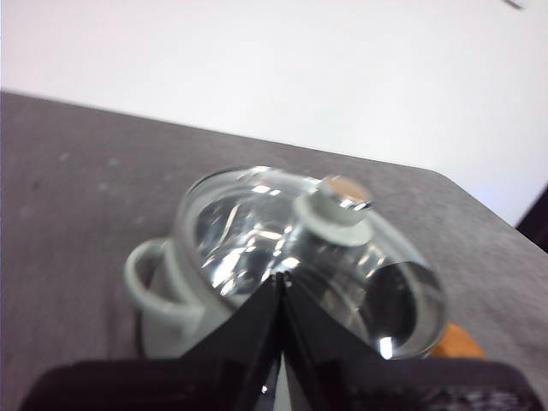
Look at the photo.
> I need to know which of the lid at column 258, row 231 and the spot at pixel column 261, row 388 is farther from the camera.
the lid at column 258, row 231
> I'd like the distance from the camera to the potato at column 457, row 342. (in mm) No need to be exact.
455 millimeters
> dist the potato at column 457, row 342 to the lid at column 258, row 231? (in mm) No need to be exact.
269 millimeters
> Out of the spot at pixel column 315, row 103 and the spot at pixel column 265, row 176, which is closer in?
the spot at pixel column 265, row 176
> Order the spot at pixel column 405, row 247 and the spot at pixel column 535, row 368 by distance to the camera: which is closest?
the spot at pixel column 405, row 247
